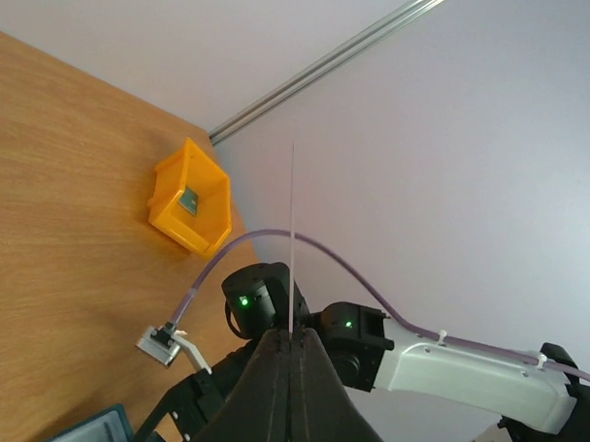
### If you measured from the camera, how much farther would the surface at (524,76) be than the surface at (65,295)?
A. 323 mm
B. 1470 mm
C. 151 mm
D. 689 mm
A

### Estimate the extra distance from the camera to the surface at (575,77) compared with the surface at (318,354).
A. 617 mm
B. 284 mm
A

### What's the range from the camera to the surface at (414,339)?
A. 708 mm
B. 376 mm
B

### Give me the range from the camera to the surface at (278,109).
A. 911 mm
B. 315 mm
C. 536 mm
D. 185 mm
A

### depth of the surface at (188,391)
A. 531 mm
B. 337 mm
B

